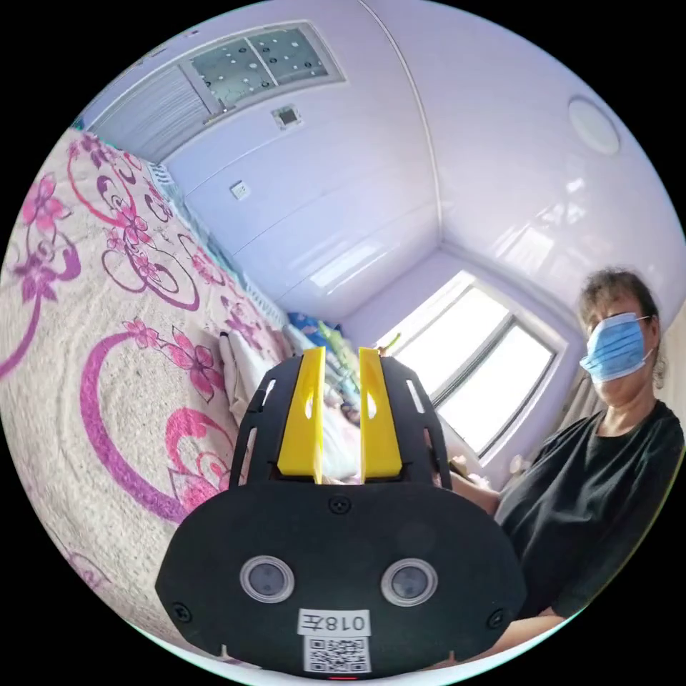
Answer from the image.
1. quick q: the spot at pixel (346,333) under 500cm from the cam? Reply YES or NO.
YES
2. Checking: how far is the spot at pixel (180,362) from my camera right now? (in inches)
9.6in
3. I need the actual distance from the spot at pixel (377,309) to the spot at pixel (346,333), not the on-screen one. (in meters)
0.542m
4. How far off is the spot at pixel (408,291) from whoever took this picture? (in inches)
105.2in
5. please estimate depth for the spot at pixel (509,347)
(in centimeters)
203.6cm
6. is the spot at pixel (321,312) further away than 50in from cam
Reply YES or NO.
YES
